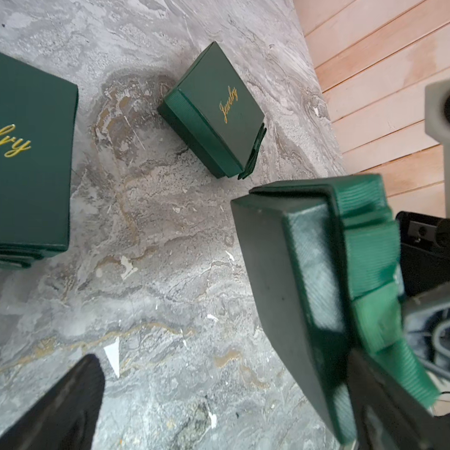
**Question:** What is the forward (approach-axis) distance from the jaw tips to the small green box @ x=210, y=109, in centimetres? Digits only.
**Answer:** 17.6

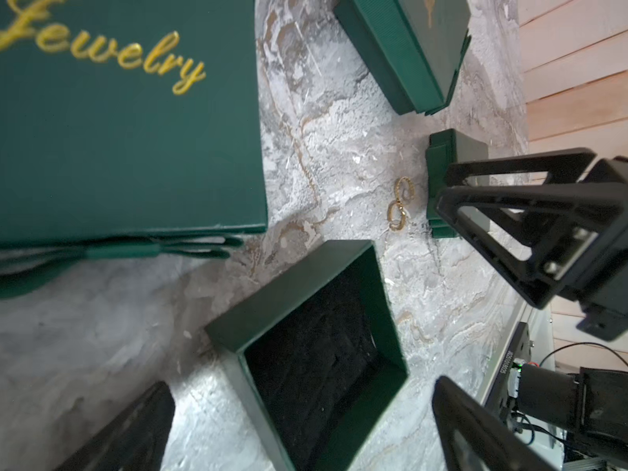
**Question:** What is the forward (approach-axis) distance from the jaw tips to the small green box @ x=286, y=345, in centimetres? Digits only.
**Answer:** 2.5

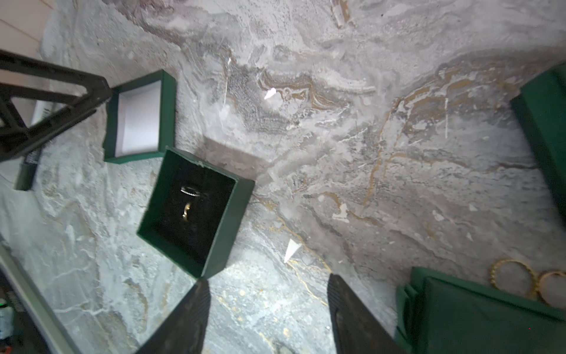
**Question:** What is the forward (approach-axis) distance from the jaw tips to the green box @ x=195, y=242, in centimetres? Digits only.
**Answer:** 7.0

